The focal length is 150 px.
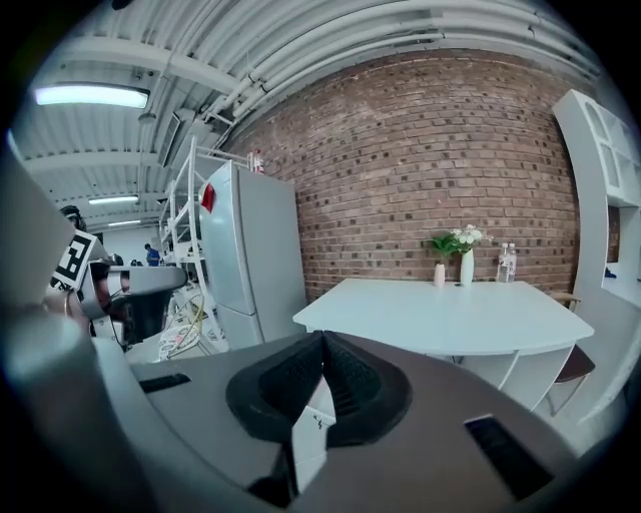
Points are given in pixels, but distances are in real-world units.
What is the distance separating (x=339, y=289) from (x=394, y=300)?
0.338 meters

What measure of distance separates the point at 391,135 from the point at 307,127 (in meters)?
0.706

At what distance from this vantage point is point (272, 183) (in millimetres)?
931

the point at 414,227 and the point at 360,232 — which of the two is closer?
the point at 414,227

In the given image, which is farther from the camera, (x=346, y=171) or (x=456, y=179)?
(x=346, y=171)

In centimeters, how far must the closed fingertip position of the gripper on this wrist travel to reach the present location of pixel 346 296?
73.6

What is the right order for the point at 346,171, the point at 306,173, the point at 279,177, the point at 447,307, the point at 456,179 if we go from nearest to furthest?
the point at 447,307, the point at 456,179, the point at 346,171, the point at 306,173, the point at 279,177

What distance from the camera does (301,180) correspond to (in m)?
1.172

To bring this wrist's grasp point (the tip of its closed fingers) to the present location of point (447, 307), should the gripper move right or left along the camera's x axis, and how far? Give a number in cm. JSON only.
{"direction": "right", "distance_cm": 54.8}

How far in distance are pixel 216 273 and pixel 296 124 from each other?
4.590ft

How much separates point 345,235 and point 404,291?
541 mm

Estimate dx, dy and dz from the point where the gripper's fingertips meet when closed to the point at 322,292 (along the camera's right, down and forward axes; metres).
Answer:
(-0.010, 0.250, 1.143)

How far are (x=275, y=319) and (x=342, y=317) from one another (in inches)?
21.45

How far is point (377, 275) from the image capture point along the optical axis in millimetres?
1005

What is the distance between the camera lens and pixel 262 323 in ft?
2.770

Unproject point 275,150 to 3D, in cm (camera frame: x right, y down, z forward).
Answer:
(-46.6, -102.2, 125.7)

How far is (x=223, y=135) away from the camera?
1.380 m

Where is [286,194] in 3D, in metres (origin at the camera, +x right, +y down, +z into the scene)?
(-0.276, -0.456, 1.064)

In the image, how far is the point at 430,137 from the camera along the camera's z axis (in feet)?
2.234

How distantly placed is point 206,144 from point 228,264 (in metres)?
1.996

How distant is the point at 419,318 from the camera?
517 mm

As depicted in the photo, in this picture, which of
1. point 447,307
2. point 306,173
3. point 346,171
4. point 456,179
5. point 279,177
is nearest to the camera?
point 447,307

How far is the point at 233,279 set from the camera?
30.07 inches

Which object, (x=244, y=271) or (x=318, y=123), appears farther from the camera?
(x=318, y=123)

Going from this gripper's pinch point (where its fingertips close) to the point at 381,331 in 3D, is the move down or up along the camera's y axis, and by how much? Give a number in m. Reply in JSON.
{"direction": "down", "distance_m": 0.213}

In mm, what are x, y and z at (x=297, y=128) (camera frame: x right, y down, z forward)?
(-232, -1138, 1106)

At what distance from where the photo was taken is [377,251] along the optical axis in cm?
98.1
